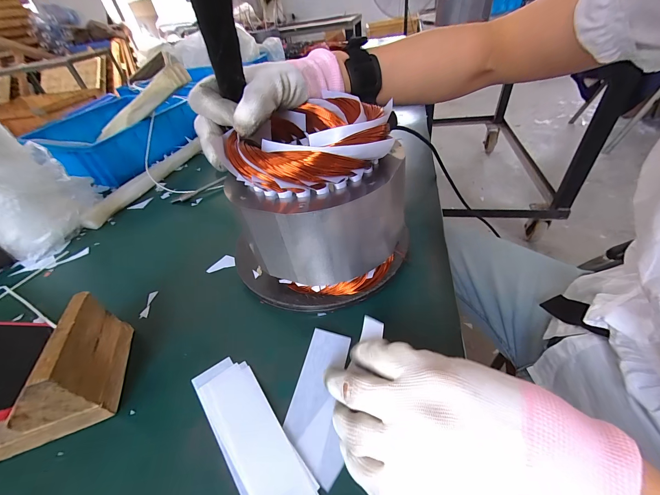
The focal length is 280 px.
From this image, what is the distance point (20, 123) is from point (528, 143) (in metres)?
3.439

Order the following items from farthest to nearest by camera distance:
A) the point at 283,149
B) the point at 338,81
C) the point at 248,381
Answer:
the point at 338,81 → the point at 248,381 → the point at 283,149

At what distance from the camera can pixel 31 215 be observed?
0.345m

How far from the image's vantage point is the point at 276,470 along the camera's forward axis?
178 millimetres

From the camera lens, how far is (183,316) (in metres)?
0.283

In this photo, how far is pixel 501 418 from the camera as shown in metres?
0.136

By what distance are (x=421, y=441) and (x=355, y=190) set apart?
155 mm

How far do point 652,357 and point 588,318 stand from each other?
1.93 inches

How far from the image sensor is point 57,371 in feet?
0.593

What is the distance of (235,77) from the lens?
0.676 ft

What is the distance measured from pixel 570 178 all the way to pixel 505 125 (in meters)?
0.932

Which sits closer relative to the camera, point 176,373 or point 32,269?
point 176,373

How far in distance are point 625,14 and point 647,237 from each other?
16.6 centimetres

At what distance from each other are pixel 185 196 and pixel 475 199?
1.669 m

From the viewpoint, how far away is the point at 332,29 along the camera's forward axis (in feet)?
5.692

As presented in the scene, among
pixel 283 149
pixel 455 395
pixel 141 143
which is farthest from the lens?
pixel 141 143

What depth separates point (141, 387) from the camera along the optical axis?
0.233 meters

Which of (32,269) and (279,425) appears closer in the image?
(279,425)

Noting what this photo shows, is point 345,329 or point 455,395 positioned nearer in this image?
point 455,395

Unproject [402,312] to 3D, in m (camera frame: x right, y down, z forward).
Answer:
(0.065, 0.058, 0.251)

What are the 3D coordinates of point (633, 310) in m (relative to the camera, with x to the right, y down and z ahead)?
(0.277, 0.058, 0.256)

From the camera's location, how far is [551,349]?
0.327 metres

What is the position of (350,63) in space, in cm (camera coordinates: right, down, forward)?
(2.1, -18.2, 27.8)
